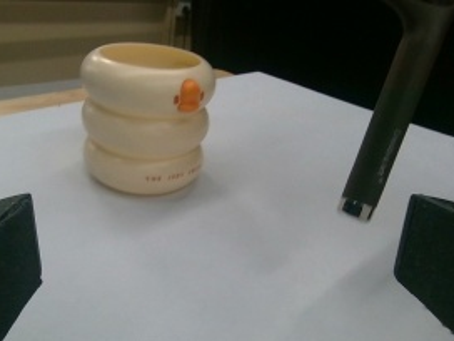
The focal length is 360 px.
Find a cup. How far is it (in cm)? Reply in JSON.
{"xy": [147, 81], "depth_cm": 23.6}
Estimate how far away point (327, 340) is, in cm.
19.5
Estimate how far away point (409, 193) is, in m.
0.34
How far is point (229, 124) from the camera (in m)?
0.43
